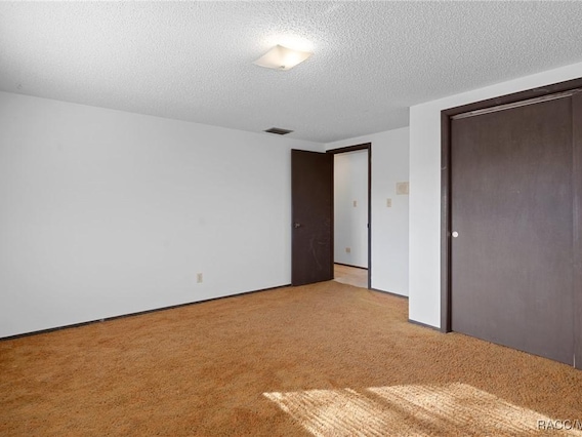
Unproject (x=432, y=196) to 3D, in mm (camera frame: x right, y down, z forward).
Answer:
(1386, -216, 3468)

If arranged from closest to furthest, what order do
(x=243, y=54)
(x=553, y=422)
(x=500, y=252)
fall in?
(x=553, y=422) → (x=243, y=54) → (x=500, y=252)

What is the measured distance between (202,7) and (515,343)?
336 cm

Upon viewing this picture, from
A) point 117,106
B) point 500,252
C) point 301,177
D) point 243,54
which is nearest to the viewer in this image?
point 243,54

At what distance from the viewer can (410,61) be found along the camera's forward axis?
2.55 m

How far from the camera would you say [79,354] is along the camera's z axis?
2.83 meters

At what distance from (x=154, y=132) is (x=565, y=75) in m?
3.86

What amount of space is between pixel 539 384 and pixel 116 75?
3.82 metres

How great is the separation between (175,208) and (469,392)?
3.40 m

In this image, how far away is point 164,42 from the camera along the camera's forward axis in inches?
88.3

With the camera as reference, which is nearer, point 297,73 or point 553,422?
point 553,422

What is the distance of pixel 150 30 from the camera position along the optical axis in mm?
2087

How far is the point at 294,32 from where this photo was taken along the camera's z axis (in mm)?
2108

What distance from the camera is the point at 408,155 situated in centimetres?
463

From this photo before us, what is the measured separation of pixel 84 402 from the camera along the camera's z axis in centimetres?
213

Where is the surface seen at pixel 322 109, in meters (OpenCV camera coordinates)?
(0.33, -1.16, 3.75)

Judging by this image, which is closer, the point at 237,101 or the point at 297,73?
the point at 297,73

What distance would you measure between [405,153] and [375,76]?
6.63 ft

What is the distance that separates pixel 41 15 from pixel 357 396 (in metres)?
2.88

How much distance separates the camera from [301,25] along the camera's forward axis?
6.65 ft

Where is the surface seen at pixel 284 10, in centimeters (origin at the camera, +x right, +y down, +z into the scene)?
(-4, -111, 189)

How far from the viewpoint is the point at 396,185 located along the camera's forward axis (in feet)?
15.7

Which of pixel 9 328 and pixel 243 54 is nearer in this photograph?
pixel 243 54
